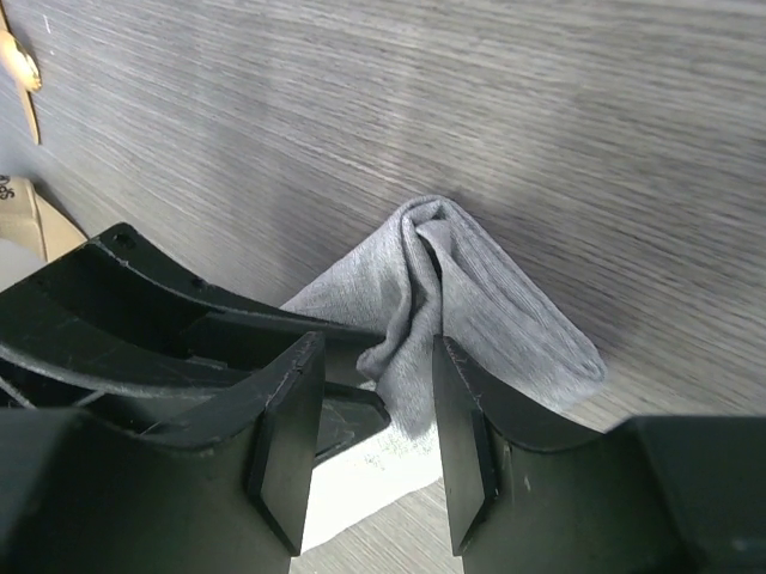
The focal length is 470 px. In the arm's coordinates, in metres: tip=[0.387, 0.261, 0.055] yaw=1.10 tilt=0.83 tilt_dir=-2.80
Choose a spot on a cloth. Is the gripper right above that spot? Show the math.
Cloth: pixel (429, 275)
Going straight down, the gripper lands at: (416, 321)
Error right in the picture ≈ 0.002 m
Error up in the picture ≈ 0.017 m
Picture right, in the arm's axes = (cos(yaw), sin(yaw)) = (cos(1.10), sin(1.10)) = (0.454, 0.891)
Picture up, in the arm's axes = (-sin(yaw), cos(yaw)) = (-0.891, 0.454)
Move = error right × picture right + error up × picture up = 0.002 × (0.454, 0.891) + 0.017 × (-0.891, 0.454) = (-0.014, 0.010) m
Goal = tip + move = (0.387, 0.261) + (-0.014, 0.010) = (0.373, 0.271) m
Distance to move = √((-0.014)² + 0.010²) = 0.017 m
Lined up (within 0.02 m)? 0.017 < 0.02, so yes
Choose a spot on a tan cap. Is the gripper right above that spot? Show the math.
Tan cap: pixel (30, 221)
Going straight down, the gripper lands at: (416, 321)
Error right in the picture ≈ -0.397 m
Error up in the picture ≈ -0.014 m (as if seen from straight overhead; perspective puts the point's pixel above the landing spot)
Picture right, in the arm's axes = (cos(yaw), sin(yaw)) = (cos(1.10), sin(1.10)) = (0.454, 0.891)
Picture up, in the arm's axes = (-sin(yaw), cos(yaw)) = (-0.891, 0.454)
Move = error right × picture right + error up × picture up = -0.397 × (0.454, 0.891) + (-0.014) × (-0.891, 0.454) = (-0.168, -0.360) m
Goal = tip + move = (0.387, 0.261) + (-0.168, -0.360) = (0.219, -0.099) m
Distance to move = √((-0.168)² + (-0.360)²) = 0.397 m
Lined up (within 0.02 m)? 0.397 ≥ 0.02, so no
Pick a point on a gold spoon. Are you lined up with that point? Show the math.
Gold spoon: pixel (19, 65)
Going straight down, the gripper lands at: (416, 321)
Error right in the picture ≈ -0.374 m
Error up in the picture ≈ 0.107 m
Picture right, in the arm's axes = (cos(yaw), sin(yaw)) = (cos(1.10), sin(1.10)) = (0.454, 0.891)
Picture up, in the arm's axes = (-sin(yaw), cos(yaw)) = (-0.891, 0.454)
Move = error right × picture right + error up × picture up = -0.374 × (0.454, 0.891) + 0.107 × (-0.891, 0.454) = (-0.265, -0.285) m
Goal = tip + move = (0.387, 0.261) + (-0.265, -0.285) = (0.122, -0.024) m
Distance to move = √((-0.265)² + (-0.285)²) = 0.389 m
Lined up (within 0.02 m)? 0.389 ≥ 0.02, so no
